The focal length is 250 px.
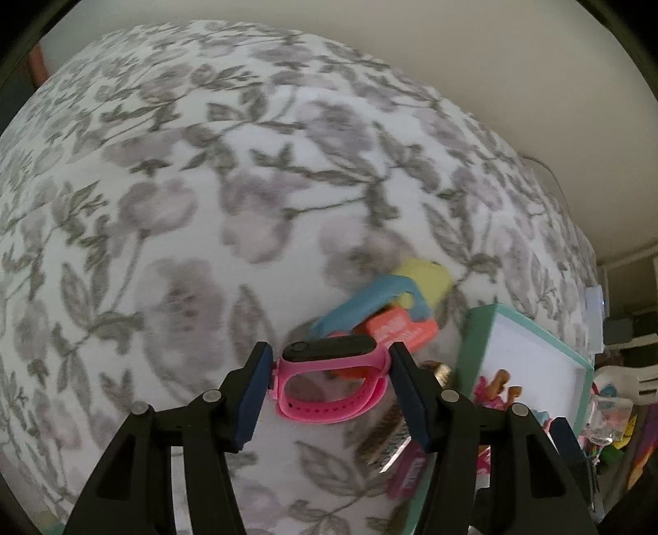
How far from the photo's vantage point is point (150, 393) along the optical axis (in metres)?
0.118

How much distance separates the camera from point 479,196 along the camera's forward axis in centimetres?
21.5

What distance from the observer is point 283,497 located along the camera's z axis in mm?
122

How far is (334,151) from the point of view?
18.4cm

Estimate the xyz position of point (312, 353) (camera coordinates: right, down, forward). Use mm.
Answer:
(-7, 32, 112)

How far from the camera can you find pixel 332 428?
0.465ft

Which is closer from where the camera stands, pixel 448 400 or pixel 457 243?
pixel 448 400

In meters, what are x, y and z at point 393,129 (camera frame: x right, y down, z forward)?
(0.064, -0.149, 0.206)

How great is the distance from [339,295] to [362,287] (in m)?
0.017

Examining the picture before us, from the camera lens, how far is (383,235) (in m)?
0.178

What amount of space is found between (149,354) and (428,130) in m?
0.317

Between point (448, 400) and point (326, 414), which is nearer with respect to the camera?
point (448, 400)

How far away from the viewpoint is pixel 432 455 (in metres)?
0.139

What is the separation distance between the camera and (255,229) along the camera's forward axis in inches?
6.16

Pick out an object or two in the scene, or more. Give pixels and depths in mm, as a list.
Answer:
- patterned metal bar (385,438): 136 mm
- pink wristband watch (331,381): 148 mm
- tray (467,350): 164 mm

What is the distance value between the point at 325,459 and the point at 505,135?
1.578ft

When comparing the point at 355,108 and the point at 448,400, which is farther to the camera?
the point at 355,108

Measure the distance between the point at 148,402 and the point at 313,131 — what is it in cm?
23.5
